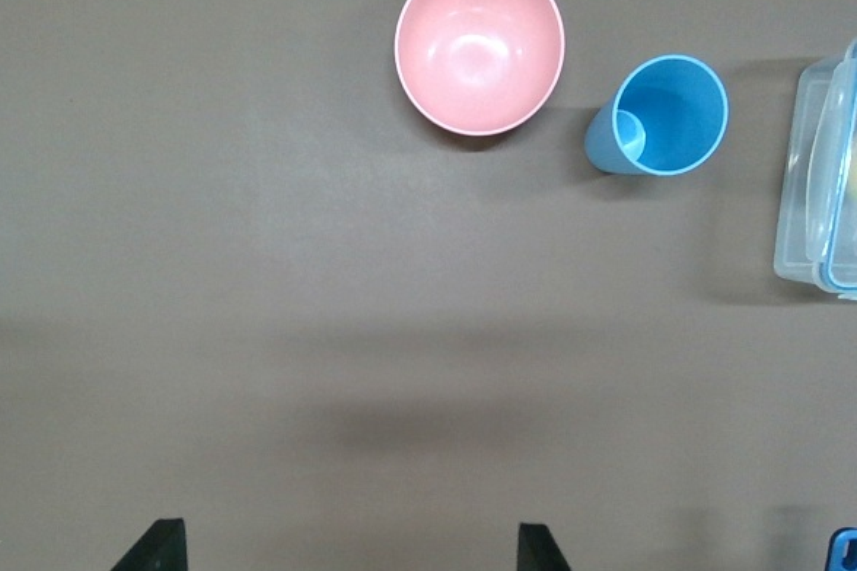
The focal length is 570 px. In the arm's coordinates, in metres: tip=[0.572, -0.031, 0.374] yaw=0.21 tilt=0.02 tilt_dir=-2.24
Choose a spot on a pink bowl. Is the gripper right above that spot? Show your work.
Pink bowl: at (480, 42)
Where the gripper would land: (385, 342)
Gap right in the picture ≈ 0.085 m
Gap up in the picture ≈ 0.259 m
Picture right, in the arm's axes = (cos(yaw), sin(yaw)) = (cos(0.21), sin(0.21)) = (0.978, 0.208)
Picture up, in the arm's axes = (-sin(yaw), cos(yaw)) = (-0.208, 0.978)
Move = gap right × picture right + gap up × picture up = 0.085 × (0.978, 0.208) + 0.259 × (-0.208, 0.978) = (0.029, 0.271) m
Target = tip + move = (0.572, -0.031) + (0.029, 0.271) = (0.601, 0.240) m
Length of the move = √(0.029² + 0.271²) = 0.273 m
Lined up (within 0.02 m)? 0.273 ≥ 0.02, so no
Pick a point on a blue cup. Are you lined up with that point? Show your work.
Blue cup: at (663, 123)
Where the gripper would land: (385, 342)
Gap right in the picture ≈ 0.235 m
Gap up in the picture ≈ 0.188 m
Picture right, in the arm's axes = (cos(yaw), sin(yaw)) = (cos(0.21), sin(0.21)) = (0.978, 0.208)
Picture up, in the arm's axes = (-sin(yaw), cos(yaw)) = (-0.208, 0.978)
Move = gap right × picture right + gap up × picture up = 0.235 × (0.978, 0.208) + 0.188 × (-0.208, 0.978) = (0.191, 0.233) m
Target = tip + move = (0.572, -0.031) + (0.191, 0.233) = (0.763, 0.202) m
Length of the move = √(0.191² + 0.233²) = 0.301 m
Lined up (within 0.02 m)? 0.301 ≥ 0.02, so no
